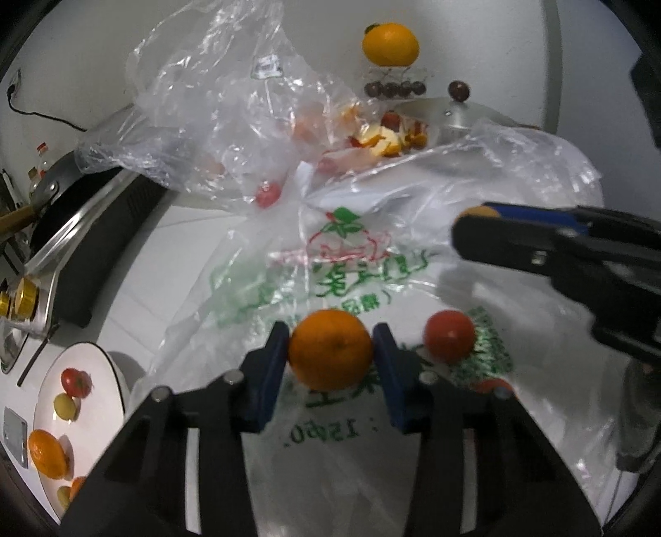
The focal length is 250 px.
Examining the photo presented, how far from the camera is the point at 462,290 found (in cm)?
15.4

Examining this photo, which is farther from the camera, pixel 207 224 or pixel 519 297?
pixel 207 224

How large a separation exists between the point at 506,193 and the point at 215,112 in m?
0.256

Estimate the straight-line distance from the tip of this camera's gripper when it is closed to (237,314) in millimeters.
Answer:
63

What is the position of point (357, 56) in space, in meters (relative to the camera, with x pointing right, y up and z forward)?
(0.057, 0.424, 0.378)

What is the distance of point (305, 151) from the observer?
0.235 m

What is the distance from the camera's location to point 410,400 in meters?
0.070

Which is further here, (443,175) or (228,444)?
(443,175)

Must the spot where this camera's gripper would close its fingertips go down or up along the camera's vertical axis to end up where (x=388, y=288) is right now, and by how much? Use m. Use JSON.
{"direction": "up", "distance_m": 0.021}

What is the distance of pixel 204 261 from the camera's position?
0.717 feet

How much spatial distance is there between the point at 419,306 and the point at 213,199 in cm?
24.6

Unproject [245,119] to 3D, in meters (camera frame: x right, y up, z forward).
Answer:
(-0.082, 0.143, 0.208)

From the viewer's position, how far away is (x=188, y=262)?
0.222m

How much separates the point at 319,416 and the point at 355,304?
0.244ft

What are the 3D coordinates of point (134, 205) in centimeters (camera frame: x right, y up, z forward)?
(-27.3, 8.6, 27.0)

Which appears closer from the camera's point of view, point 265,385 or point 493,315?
point 265,385

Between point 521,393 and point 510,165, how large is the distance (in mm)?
140

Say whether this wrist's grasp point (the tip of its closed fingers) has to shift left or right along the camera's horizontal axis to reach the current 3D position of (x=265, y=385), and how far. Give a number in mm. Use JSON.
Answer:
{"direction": "left", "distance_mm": 21}

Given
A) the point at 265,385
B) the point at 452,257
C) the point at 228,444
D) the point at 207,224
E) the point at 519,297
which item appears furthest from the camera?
the point at 207,224

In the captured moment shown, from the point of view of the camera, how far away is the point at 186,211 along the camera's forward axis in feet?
0.978

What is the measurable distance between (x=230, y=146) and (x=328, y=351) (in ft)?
0.703

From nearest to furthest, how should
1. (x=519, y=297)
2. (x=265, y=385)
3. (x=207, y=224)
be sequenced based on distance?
(x=265, y=385) < (x=519, y=297) < (x=207, y=224)

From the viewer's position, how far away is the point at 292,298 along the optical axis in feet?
0.535

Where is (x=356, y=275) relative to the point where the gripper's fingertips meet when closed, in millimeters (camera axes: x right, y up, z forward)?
(19, 29, 45)

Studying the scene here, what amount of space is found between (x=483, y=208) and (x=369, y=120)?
295mm

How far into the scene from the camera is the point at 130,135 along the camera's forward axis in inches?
10.01

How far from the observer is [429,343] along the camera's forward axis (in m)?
0.122
